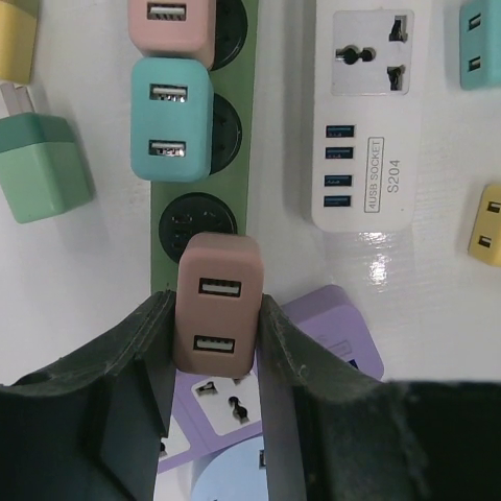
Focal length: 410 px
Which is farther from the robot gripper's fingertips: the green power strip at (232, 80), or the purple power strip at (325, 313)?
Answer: The green power strip
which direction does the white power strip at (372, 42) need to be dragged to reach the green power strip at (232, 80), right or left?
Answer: Left
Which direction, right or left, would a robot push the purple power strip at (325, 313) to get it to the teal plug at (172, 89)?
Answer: Left
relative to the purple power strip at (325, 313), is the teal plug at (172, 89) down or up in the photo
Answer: Up
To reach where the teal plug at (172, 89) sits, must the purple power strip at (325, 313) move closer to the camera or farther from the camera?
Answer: Closer
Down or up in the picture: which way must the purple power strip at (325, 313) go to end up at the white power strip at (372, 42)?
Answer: Up
